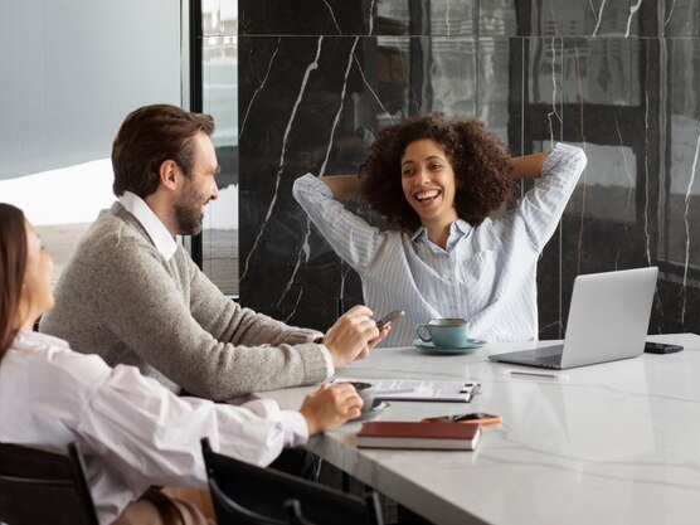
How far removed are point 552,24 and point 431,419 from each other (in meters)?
2.55

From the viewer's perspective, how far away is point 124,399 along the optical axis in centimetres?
173

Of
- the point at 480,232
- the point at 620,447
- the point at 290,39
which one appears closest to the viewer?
the point at 620,447

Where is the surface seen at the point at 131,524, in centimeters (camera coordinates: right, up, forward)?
(-36, -44, 189)

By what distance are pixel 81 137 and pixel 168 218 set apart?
1671 mm

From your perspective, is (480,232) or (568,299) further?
(568,299)

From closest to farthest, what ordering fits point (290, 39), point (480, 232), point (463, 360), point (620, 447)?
point (620, 447), point (463, 360), point (480, 232), point (290, 39)

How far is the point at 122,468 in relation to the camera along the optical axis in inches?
71.3

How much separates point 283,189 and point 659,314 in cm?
162

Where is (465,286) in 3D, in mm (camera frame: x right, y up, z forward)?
(326, -68, 3206)

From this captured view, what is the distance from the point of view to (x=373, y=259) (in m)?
3.34

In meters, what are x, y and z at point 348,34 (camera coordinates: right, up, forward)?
(-0.01, 0.82, 4.08)

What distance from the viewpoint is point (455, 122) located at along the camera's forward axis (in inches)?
141

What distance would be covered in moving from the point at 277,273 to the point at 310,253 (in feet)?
0.46

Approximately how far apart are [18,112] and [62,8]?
1.33 ft

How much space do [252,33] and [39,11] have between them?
758 mm

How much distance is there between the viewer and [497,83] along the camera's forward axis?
4.25 meters

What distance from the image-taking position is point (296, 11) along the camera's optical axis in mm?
4032

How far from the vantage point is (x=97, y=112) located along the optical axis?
13.5ft

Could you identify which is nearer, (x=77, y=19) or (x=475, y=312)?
(x=475, y=312)

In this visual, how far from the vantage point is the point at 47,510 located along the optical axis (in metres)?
1.73

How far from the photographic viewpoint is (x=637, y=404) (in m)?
2.25

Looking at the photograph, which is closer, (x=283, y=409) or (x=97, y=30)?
(x=283, y=409)
